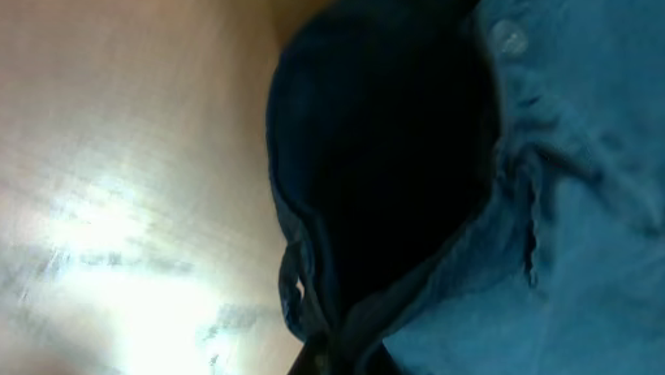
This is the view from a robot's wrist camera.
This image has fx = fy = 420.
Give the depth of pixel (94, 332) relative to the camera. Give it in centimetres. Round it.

19 cm

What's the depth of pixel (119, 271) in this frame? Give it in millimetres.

188 mm

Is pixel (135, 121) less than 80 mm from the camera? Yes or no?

No

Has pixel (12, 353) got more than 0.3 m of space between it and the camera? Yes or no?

No

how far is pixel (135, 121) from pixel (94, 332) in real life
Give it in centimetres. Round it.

10 cm

